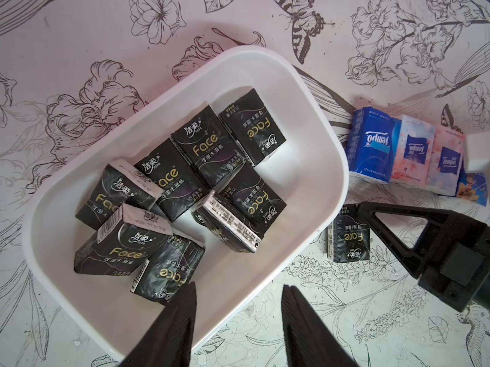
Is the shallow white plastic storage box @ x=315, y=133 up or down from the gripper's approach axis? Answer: Go up.
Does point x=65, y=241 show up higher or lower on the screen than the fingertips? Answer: Point x=65, y=241 is higher in the photo.
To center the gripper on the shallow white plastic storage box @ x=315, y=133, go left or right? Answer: Going by the photo, right.
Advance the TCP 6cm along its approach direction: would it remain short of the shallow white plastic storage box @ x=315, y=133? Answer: Yes.
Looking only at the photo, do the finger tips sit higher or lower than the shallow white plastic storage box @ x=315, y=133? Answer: The finger tips are lower in the photo.
